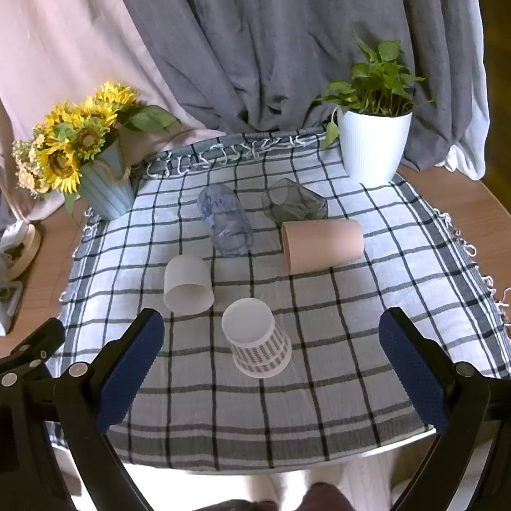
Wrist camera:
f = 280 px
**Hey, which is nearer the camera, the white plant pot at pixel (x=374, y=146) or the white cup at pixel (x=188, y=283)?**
The white cup

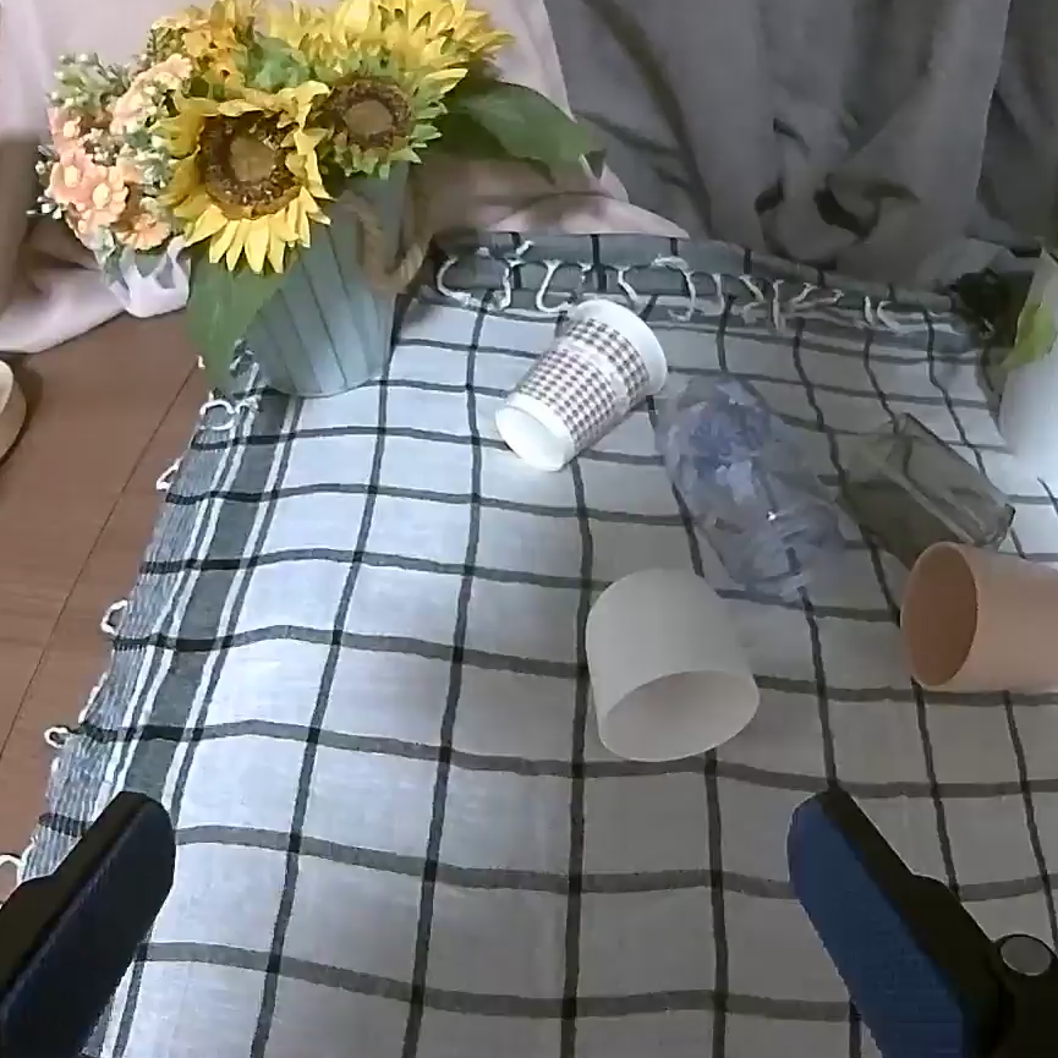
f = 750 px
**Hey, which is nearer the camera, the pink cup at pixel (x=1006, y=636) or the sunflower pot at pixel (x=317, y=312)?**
The pink cup

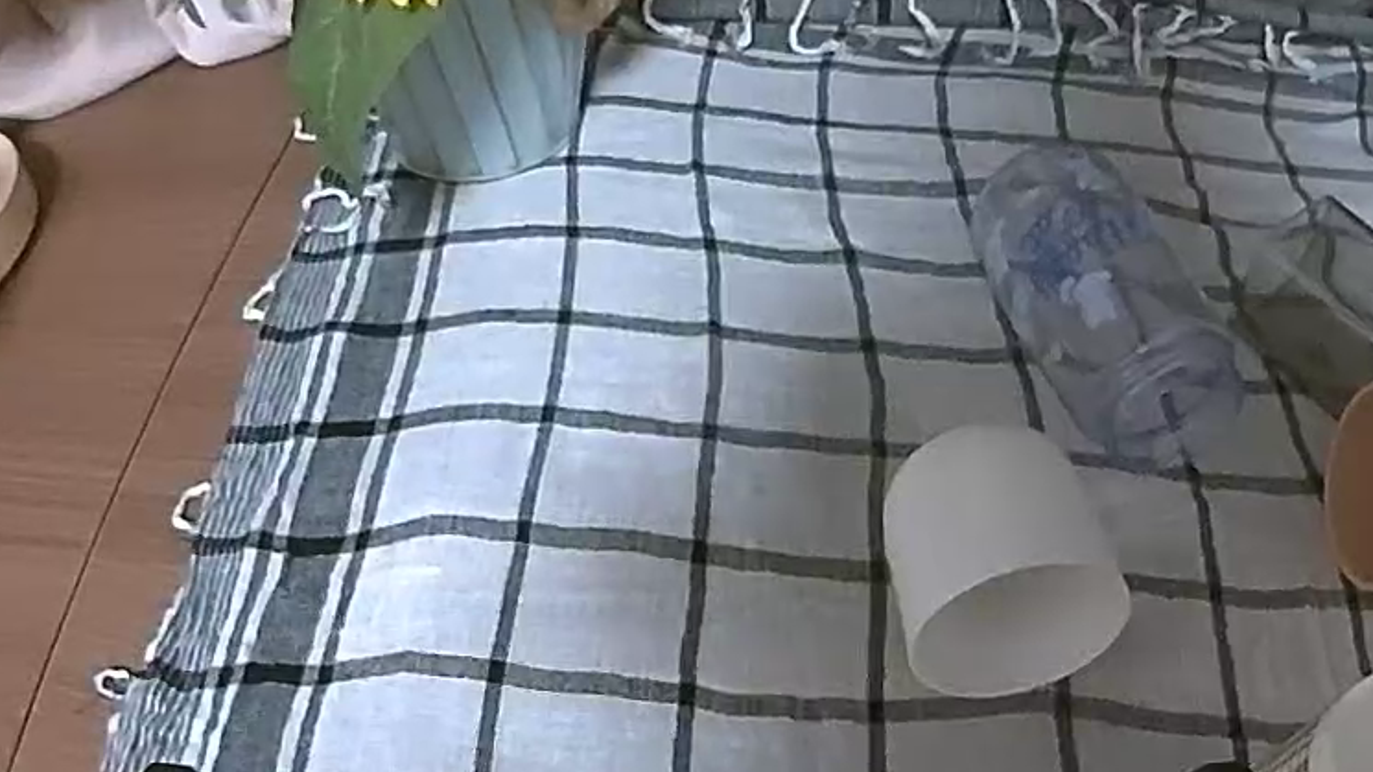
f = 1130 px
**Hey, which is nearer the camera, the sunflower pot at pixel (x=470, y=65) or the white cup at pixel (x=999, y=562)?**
The white cup

